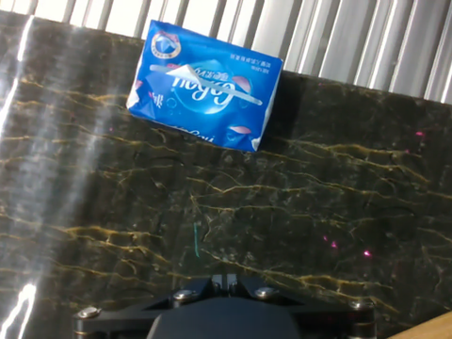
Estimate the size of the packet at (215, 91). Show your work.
Real size ≈ 13.7 cm
Edge pixels: (137, 66), (270, 109)
Size in the image = √((270 - 137)² + (109 - 66)²) = 140 px
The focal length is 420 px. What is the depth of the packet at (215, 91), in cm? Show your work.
Distance = focal length × real size / size in the image = 420 × 13.7 / 140 = 41.1 cm
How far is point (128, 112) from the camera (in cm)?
46.5
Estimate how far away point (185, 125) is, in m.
0.426
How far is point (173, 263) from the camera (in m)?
0.465
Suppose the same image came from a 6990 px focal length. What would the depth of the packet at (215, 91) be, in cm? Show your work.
Distance = focal length × real size / size in the image = 6990 × 13.7 / 140 = 684.0 cm
